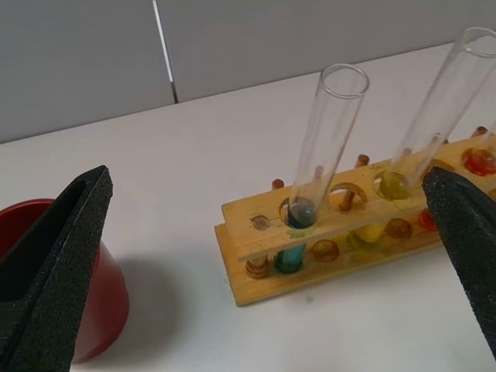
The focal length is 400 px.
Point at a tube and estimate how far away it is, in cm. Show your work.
Location: (340, 84)
Opposite edges: (304, 139), (341, 153)
Size in the image = sqrt((341 - 304)**2 + (153 - 139)**2) = 40 px
Physical size ~ 1.8 cm
Depth = focal length * physical size / size in the image = 400 * 1.8 / 40 = 18.0 cm
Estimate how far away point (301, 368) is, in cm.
26.9
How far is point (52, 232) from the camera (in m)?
0.09
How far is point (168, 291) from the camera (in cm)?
30.3
